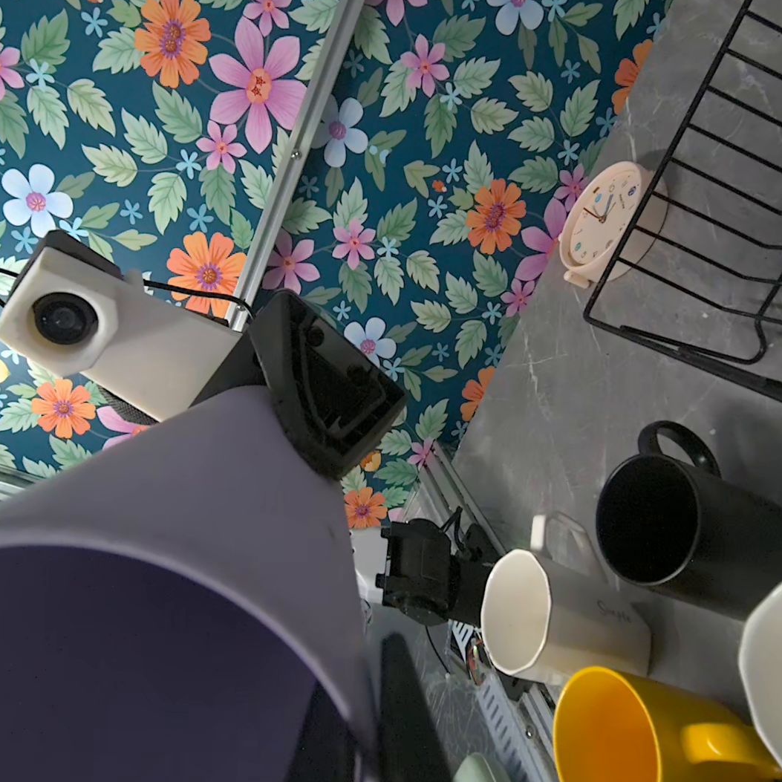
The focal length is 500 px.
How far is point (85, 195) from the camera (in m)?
0.69
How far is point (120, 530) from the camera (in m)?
0.07
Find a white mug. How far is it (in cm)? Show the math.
Location: (556, 620)
Edges: (483, 601), (616, 592)
Size in pixels = √((616 - 483)² + (601 - 592)²) = 133 px
True size ≈ 10.1 cm
Depth = focal length × true size / size in pixels = 500 × 10.1 / 133 = 38.0 cm
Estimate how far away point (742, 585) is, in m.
0.30
